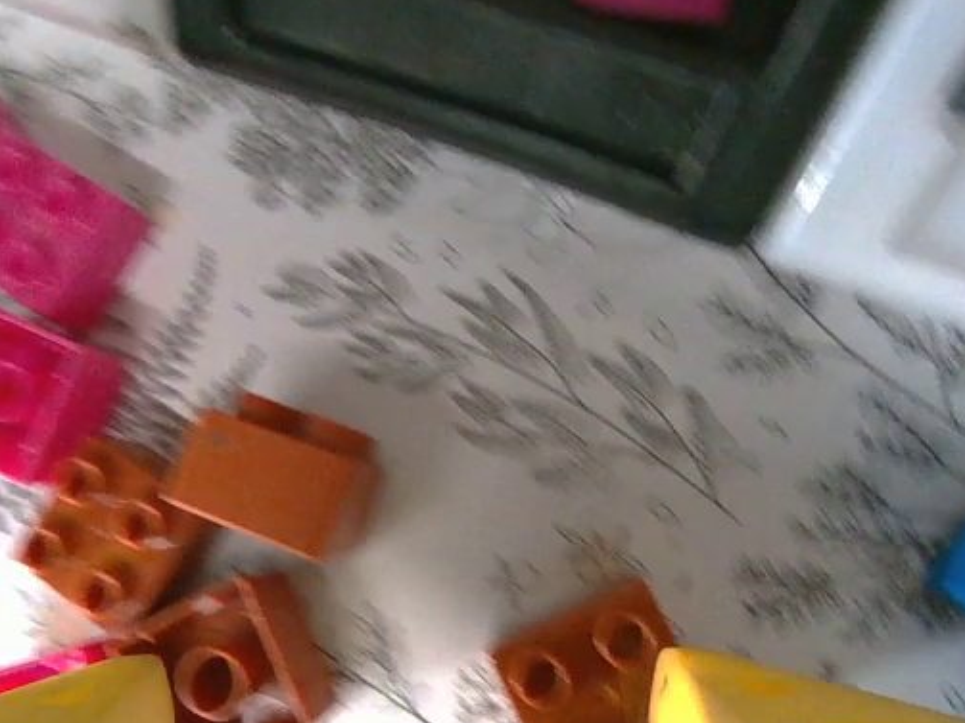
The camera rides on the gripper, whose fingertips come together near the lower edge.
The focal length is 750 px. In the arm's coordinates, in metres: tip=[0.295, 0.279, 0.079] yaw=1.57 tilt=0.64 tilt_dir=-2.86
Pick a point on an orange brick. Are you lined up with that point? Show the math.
Orange brick: at (578, 670)
Where the gripper would land if lowered straight down: (472, 630)
Error right in the picture ≈ 0.021 m
Error up in the picture ≈ -0.004 m
Picture right, in the arm's axes = (cos(yaw), sin(yaw)) = (cos(1.57), sin(1.57)) = (0.001, 1.000)
Picture up, in the arm's axes = (-sin(yaw), cos(yaw)) = (-1.000, 0.001)
Move = error right × picture right + error up × picture up = 0.021 × (0.001, 1.000) + (-0.004) × (-1.000, 0.001) = (0.004, 0.021) m
Goal = tip + move = (0.295, 0.279) + (0.004, 0.021) = (0.299, 0.300) m
Distance to move = √(0.004² + 0.021²) = 0.021 m
Lined up (within 0.02 m)? 0.021 ≥ 0.02, so no
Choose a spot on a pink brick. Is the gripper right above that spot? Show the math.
Pink brick: at (20, 392)
Where the gripper would land if lowered straight down: (472, 630)
Error right in the picture ≈ -0.093 m
Error up in the picture ≈ 0.051 m
Picture right, in the arm's axes = (cos(yaw), sin(yaw)) = (cos(1.57), sin(1.57)) = (0.001, 1.000)
Picture up, in the arm's axes = (-sin(yaw), cos(yaw)) = (-1.000, 0.001)
Move = error right × picture right + error up × picture up = -0.093 × (0.001, 1.000) + 0.051 × (-1.000, 0.001) = (-0.051, -0.093) m
Goal = tip + move = (0.295, 0.279) + (-0.051, -0.093) = (0.244, 0.186) m
Distance to move = √((-0.051)² + (-0.093)²) = 0.106 m
Lined up (within 0.02 m)? 0.106 ≥ 0.02, so no
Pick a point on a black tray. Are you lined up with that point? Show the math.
Black tray: at (463, 43)
Where the gripper would land if lowered straight down: (472, 630)
Error right in the picture ≈ 0.007 m
Error up in the picture ≈ 0.102 m
Picture right, in the arm's axes = (cos(yaw), sin(yaw)) = (cos(1.57), sin(1.57)) = (0.001, 1.000)
Picture up, in the arm's axes = (-sin(yaw), cos(yaw)) = (-1.000, 0.001)
Move = error right × picture right + error up × picture up = 0.007 × (0.001, 1.000) + 0.102 × (-1.000, 0.001) = (-0.102, 0.007) m
Goal = tip + move = (0.295, 0.279) + (-0.102, 0.007) = (0.193, 0.286) m
Distance to move = √((-0.102)² + 0.007²) = 0.102 m
Lined up (within 0.02 m)? 0.102 ≥ 0.02, so no
